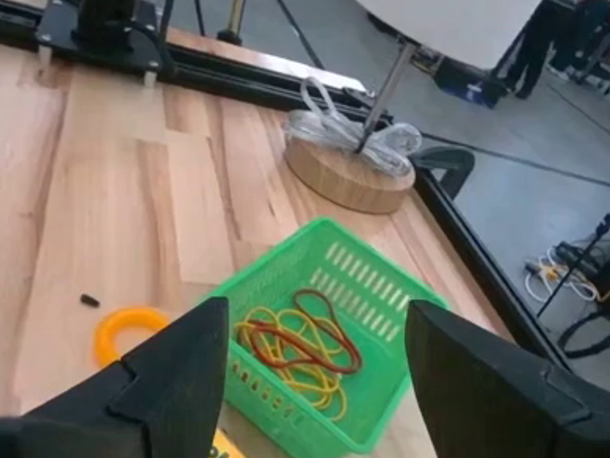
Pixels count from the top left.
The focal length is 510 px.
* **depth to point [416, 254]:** 49.6 cm
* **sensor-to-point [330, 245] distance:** 37.7 cm
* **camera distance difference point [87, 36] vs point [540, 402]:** 45.6 cm
